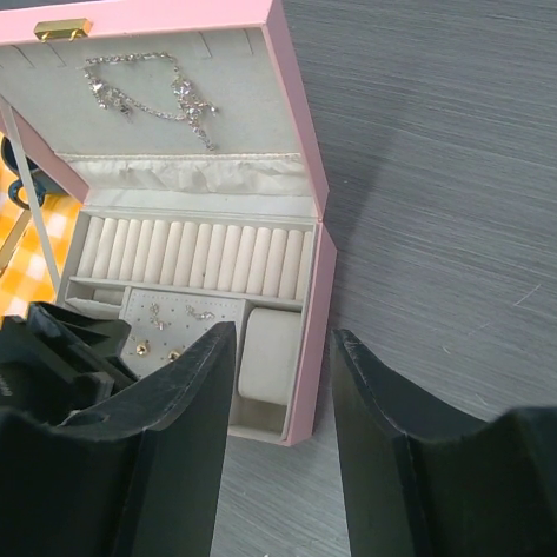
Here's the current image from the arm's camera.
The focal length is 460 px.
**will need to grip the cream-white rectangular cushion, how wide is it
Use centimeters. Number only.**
4

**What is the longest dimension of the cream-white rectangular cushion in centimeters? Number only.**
7

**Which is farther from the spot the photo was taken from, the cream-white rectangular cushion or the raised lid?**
cream-white rectangular cushion

